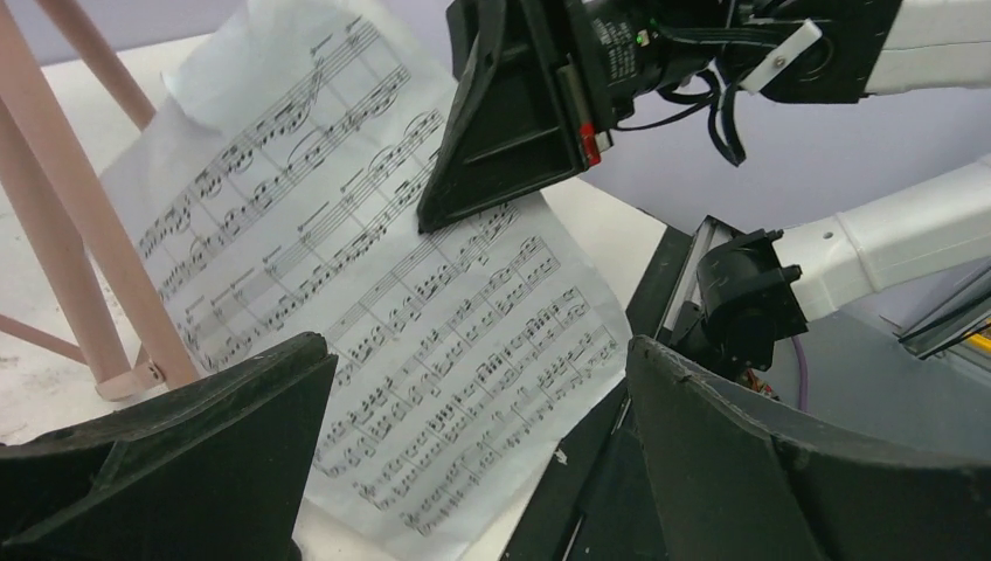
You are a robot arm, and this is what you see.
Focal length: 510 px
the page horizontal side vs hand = Left
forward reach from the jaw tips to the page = 95 mm
